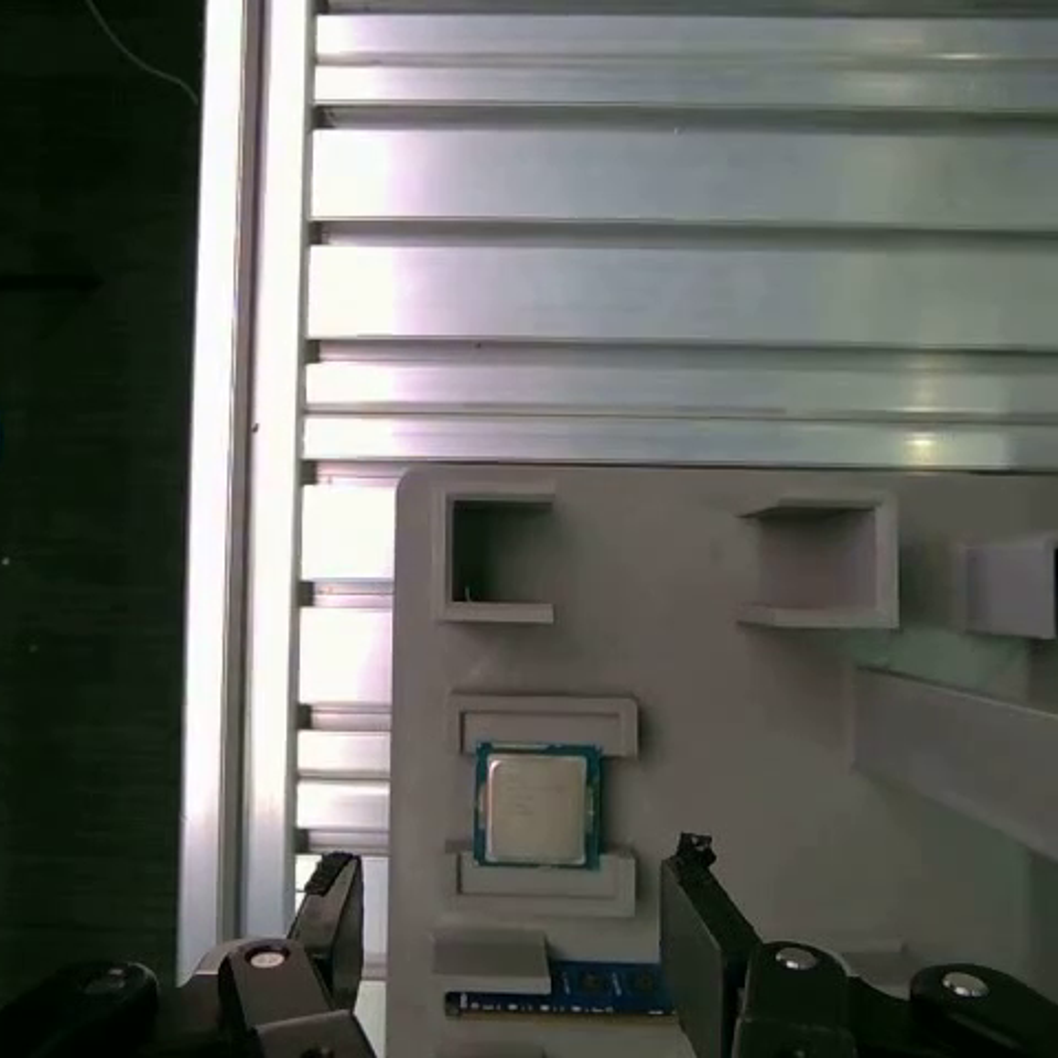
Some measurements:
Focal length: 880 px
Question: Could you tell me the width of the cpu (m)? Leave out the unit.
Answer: 0.038

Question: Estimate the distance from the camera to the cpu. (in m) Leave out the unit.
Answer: 0.261

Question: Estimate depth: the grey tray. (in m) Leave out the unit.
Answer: 0.274

